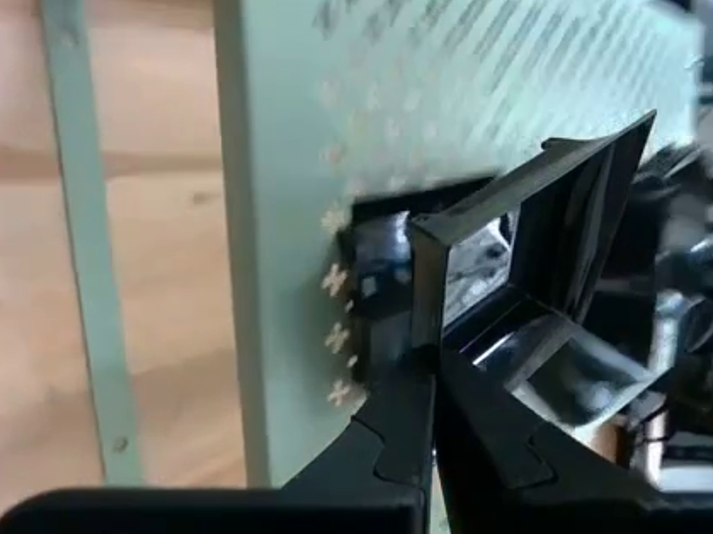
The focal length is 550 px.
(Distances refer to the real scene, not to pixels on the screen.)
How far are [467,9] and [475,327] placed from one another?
104mm

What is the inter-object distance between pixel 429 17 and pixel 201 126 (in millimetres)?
139

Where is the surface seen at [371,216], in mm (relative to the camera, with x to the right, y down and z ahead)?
(4, -13, 148)

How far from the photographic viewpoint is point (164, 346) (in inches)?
10.31

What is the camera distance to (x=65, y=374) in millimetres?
234

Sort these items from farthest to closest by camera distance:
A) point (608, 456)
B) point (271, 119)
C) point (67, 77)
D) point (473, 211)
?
point (608, 456) > point (67, 77) > point (271, 119) > point (473, 211)

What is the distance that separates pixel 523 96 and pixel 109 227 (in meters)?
0.18

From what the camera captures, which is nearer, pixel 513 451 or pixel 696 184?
pixel 513 451

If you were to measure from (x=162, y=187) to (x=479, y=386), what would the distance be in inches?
8.10

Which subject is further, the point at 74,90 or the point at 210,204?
the point at 210,204

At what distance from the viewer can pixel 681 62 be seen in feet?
1.00

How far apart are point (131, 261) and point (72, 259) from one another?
2.4 cm

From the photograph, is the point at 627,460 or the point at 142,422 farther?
the point at 627,460

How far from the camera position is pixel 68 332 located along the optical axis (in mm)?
233

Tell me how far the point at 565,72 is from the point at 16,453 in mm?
267

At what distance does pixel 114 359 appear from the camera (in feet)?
0.81

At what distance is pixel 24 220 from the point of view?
218mm

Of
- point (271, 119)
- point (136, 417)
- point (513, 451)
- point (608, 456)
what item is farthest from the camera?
point (608, 456)

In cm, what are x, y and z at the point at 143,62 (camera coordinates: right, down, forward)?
(-9.0, -8.7, 24.2)

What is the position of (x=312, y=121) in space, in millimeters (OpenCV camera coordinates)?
(-11, -35, 136)

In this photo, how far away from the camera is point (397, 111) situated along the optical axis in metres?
0.16

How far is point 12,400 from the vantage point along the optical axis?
0.22m

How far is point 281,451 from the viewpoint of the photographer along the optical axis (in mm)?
142
